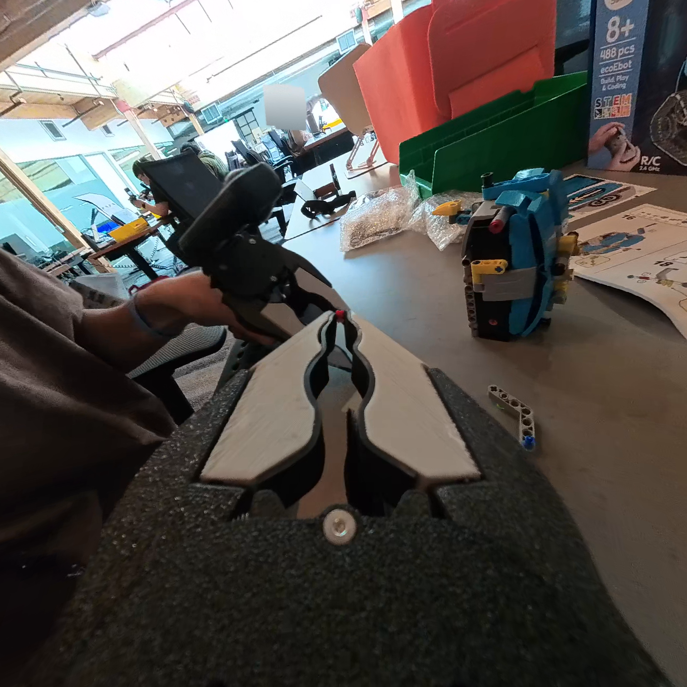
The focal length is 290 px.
Looking at this photo, would you say point column 661, row 206 is nearer to the camera than point column 301, row 440? Return JSON.
Answer:
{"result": false}
Estimate depth: point column 15, row 18. [mm] Return JSON.
Answer:
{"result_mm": 3522}
How far apart, point to point, are point column 682, row 76 and point column 661, row 206 (mm)? Return JSON.
Answer:
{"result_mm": 127}
